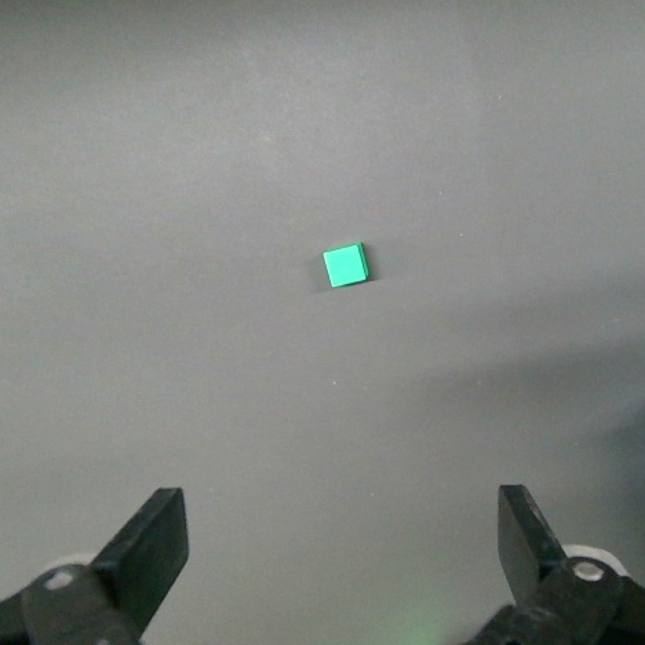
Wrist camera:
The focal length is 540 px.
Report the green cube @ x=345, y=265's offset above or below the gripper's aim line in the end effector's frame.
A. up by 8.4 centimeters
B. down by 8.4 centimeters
A. up by 8.4 centimeters
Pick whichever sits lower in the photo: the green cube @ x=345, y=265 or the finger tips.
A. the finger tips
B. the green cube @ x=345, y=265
A. the finger tips
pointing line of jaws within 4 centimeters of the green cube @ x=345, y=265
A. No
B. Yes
A. No
